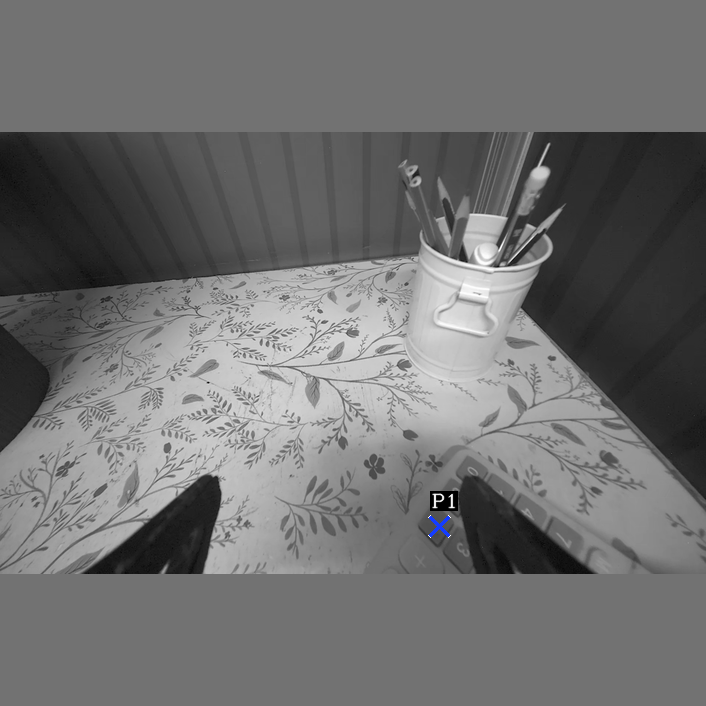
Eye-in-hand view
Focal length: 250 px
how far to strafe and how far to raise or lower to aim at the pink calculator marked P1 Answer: Right by 6.3 centimetres, then down by 7.3 centimetres.
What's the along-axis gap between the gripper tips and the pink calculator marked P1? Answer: About 2.8 centimetres.
